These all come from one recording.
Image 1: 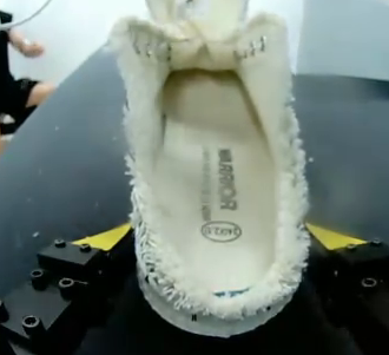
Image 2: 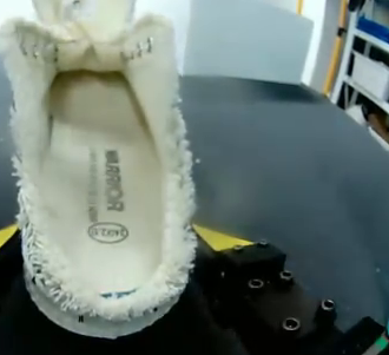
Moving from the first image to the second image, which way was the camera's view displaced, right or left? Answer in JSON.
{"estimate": "right"}

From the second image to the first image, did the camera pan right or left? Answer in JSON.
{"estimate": "left"}

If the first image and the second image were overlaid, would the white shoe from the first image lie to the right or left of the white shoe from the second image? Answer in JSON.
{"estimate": "right"}

